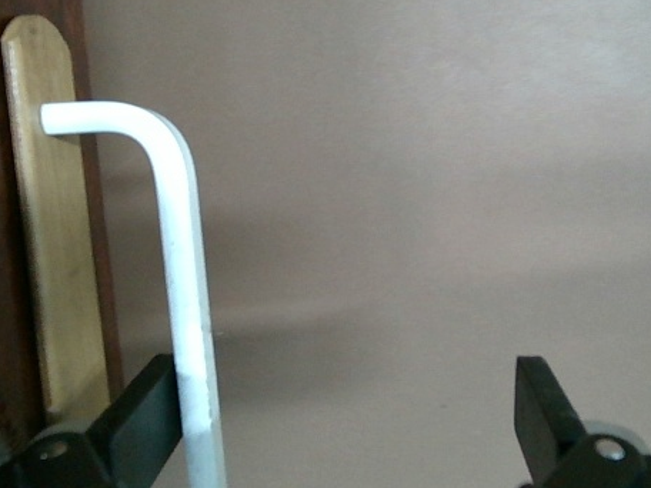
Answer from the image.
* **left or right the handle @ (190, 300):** Left
